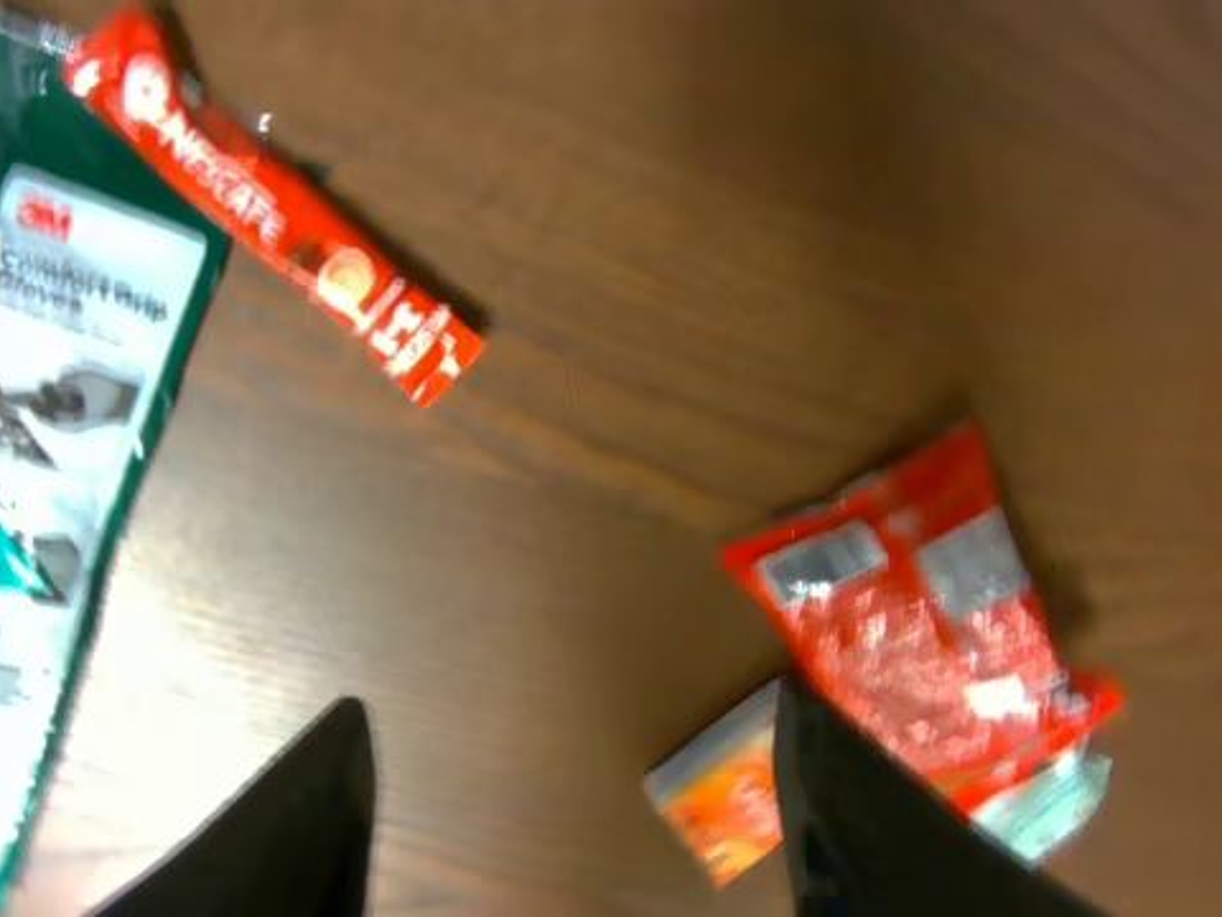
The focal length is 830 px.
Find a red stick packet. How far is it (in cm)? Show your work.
Location: (210, 156)
Opposite edges: (239, 240), (302, 177)
Apparent size = √((302 - 239)² + (240 - 177)²) = 89 px
Real size ≈ 3.0 cm
Depth = focal length × real size / apparent size = 830 × 3.0 / 89 = 28.0 cm
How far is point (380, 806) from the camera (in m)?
0.334
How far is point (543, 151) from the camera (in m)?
0.293
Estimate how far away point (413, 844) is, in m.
0.340
